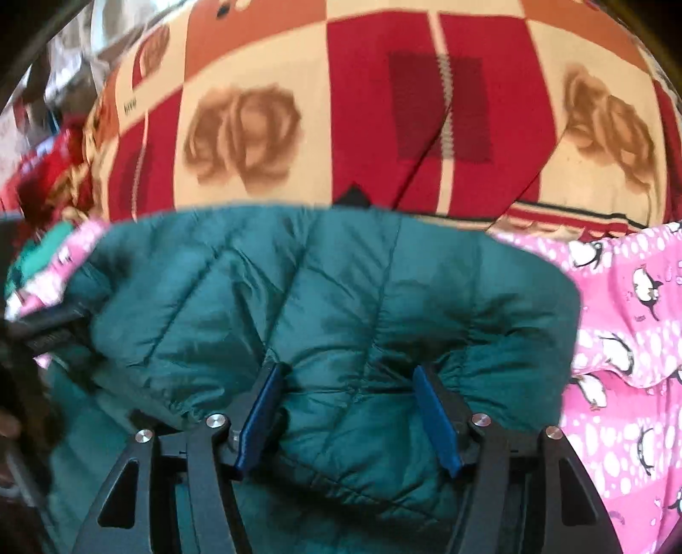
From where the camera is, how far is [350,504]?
3.18 inches

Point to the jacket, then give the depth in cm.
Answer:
[341,277], 13.0 cm

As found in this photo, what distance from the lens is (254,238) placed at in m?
0.145

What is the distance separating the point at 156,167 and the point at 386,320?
1.521 feet

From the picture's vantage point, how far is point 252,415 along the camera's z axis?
76 millimetres

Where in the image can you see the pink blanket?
[631, 341]

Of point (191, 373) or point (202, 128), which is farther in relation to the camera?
point (202, 128)

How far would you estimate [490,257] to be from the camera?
130 mm

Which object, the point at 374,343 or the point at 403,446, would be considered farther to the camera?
the point at 374,343

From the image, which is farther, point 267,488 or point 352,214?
point 352,214

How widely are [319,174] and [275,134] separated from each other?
0.080 m

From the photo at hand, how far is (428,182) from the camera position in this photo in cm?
23.8

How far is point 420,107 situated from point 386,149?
63 millimetres

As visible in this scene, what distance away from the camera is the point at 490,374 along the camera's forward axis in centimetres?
10.4

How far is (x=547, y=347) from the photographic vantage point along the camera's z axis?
10.1 centimetres

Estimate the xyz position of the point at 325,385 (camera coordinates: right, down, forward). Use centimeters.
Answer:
(-0.7, 3.4, 10.4)

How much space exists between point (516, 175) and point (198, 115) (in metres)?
0.423

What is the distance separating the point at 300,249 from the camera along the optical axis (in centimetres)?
14.3

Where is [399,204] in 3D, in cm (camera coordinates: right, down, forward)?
(5.7, -10.0, 25.2)
